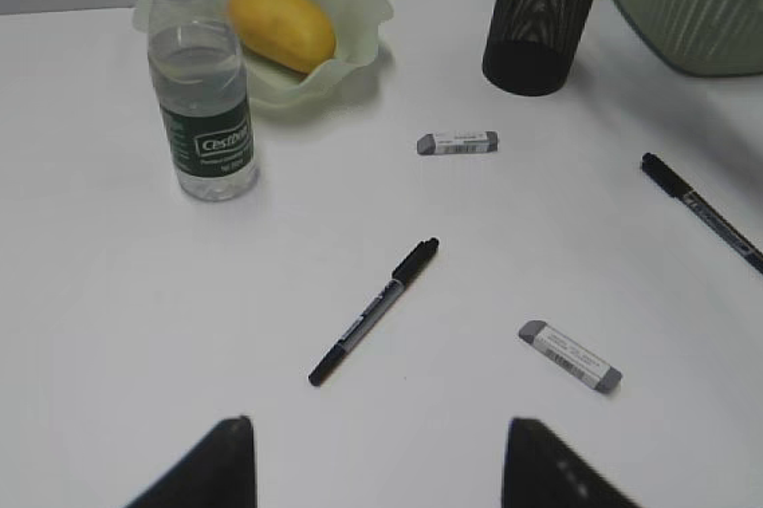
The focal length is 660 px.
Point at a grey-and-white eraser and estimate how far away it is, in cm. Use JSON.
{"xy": [570, 355], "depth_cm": 40.6}
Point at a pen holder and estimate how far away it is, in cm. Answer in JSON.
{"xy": [538, 24], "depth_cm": 53.4}
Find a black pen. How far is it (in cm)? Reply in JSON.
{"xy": [421, 255], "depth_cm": 45.1}
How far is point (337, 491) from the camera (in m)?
0.354
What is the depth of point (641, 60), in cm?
62.9
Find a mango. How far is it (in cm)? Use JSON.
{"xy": [280, 24], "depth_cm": 54.6}
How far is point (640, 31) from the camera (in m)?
0.658
